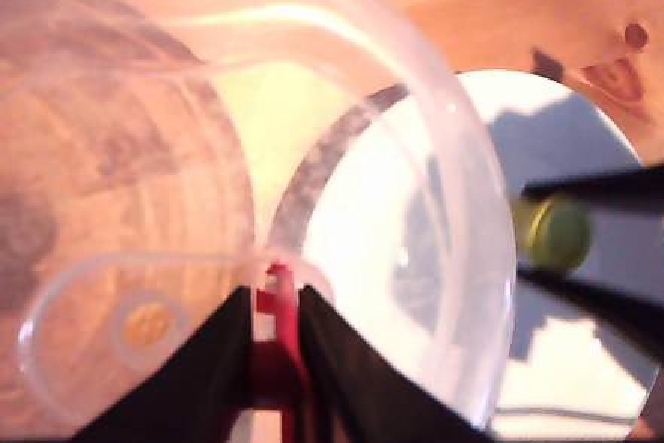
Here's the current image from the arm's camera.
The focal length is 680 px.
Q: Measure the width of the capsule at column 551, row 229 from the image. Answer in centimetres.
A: 2.9
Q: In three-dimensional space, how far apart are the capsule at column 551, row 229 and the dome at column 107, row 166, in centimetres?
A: 17.0
